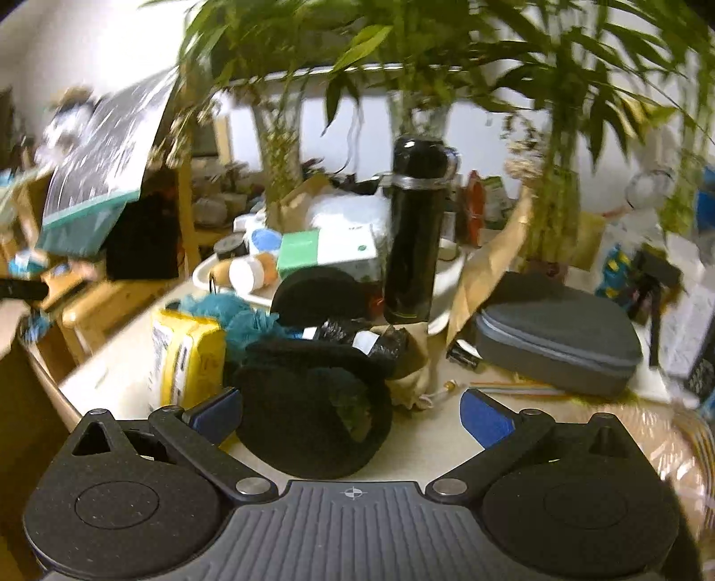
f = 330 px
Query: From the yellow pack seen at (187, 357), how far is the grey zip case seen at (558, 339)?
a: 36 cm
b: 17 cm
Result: a
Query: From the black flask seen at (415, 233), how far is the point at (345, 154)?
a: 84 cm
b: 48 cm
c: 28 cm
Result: a
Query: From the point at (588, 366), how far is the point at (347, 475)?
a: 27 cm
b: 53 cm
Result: a
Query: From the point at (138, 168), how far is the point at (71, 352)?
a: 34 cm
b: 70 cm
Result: b
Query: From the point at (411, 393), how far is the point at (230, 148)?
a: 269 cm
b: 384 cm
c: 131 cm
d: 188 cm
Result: c
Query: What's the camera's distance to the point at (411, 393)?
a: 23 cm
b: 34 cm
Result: b
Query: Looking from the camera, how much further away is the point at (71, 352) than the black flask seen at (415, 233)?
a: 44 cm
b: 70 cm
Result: a
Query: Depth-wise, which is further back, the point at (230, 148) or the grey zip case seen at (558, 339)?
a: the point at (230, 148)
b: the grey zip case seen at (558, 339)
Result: a
